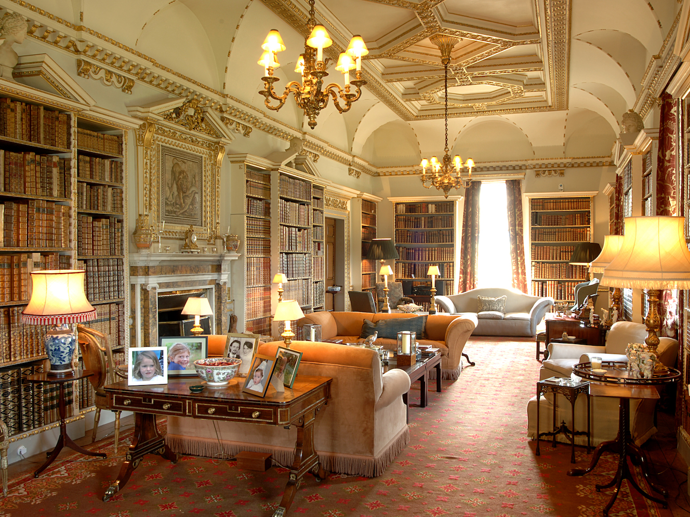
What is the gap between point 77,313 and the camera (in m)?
4.11

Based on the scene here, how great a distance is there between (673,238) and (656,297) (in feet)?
1.68

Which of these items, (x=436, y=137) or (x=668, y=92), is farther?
(x=436, y=137)

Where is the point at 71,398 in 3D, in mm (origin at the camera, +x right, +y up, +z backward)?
(-2369, -1220, -4704)

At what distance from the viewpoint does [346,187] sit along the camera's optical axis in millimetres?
10706

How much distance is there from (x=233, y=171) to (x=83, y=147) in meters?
2.54

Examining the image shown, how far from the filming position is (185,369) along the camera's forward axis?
3.87 metres

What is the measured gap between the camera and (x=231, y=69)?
6972 mm

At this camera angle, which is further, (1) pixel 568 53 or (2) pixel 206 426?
(1) pixel 568 53

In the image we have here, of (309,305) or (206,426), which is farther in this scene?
(309,305)

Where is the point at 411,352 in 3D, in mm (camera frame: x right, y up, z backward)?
(712, -1006, -5723)

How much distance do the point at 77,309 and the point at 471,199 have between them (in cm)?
1028

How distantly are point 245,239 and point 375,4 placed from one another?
338 centimetres

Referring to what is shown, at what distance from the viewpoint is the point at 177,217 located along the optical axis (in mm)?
6268

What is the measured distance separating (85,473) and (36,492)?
0.37 meters

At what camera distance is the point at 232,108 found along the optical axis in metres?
7.14

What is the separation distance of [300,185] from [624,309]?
18.2ft

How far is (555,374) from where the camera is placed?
524 cm

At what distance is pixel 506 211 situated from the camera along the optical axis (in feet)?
41.7

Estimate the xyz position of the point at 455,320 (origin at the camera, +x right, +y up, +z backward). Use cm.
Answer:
(152, -85, -733)

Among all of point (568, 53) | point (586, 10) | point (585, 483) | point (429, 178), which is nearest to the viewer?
point (585, 483)

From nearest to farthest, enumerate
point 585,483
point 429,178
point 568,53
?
point 585,483, point 568,53, point 429,178

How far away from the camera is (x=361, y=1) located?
6.28m
